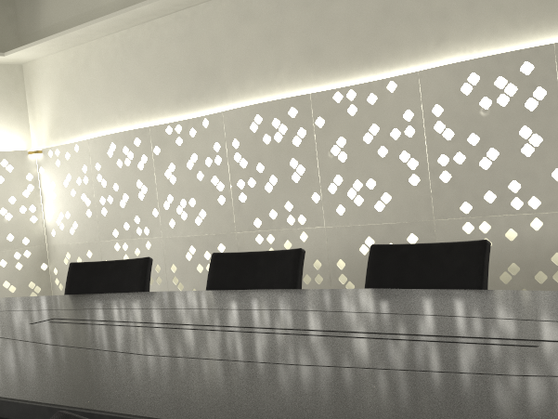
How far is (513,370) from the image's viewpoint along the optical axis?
1.31 metres

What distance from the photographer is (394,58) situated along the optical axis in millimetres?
3761

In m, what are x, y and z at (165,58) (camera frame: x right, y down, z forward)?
(-0.65, -0.87, 4.72)

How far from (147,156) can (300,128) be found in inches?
45.6

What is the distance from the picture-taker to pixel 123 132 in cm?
489

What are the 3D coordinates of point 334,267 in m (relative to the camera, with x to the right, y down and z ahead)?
(0.27, 0.28, 4.00)

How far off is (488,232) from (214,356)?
210 cm

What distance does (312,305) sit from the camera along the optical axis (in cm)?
221

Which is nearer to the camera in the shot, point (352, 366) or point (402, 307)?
point (352, 366)

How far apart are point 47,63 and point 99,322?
11.7 feet

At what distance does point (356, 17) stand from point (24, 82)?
2.79m

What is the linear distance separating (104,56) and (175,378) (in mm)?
3910

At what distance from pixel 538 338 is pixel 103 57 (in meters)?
4.07

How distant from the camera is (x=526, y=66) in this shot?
3.37 meters

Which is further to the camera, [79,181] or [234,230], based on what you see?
[79,181]

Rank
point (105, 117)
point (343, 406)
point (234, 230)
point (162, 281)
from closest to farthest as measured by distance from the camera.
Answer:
point (343, 406)
point (234, 230)
point (162, 281)
point (105, 117)

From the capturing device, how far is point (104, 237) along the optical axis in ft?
16.9

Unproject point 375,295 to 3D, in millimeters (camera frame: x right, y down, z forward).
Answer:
(262, 235, 2256)

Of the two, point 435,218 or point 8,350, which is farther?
point 435,218

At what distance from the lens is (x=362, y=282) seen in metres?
3.90

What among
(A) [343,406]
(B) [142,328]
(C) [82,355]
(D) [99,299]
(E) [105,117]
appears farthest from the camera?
(E) [105,117]

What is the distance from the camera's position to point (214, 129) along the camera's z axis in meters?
4.44

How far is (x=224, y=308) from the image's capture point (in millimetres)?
2310
